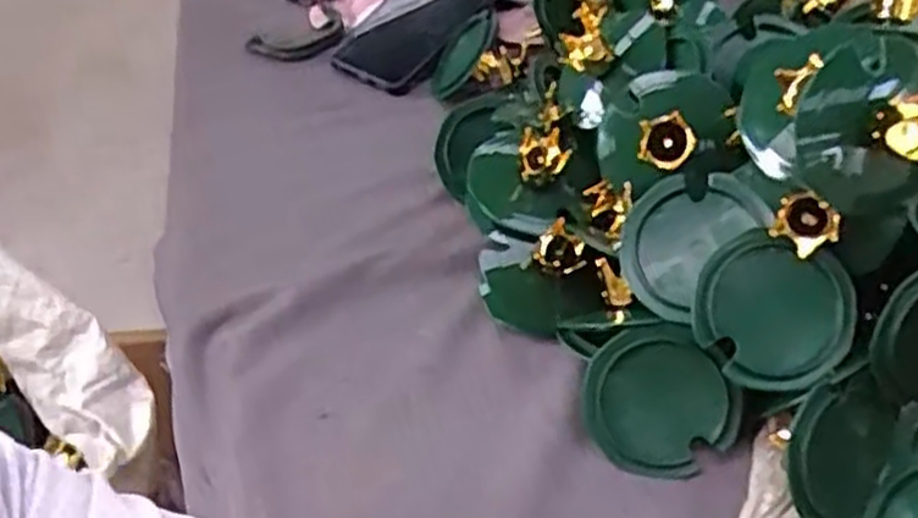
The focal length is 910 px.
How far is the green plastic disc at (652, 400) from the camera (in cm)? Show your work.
Edges: (583, 400), (742, 400)
Actual span: about 7.8 cm
Span in pixels = 742 - 583 = 159 px
Depth = focal length * actual span / span in pixels = 910 * 7.8 / 159 = 44.6 cm
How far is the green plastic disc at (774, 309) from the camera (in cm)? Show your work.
Edges: (693, 309), (857, 309)
Actual span: about 7.7 cm
Span in pixels = 857 - 693 = 164 px
Depth = focal length * actual span / span in pixels = 910 * 7.7 / 164 = 42.7 cm
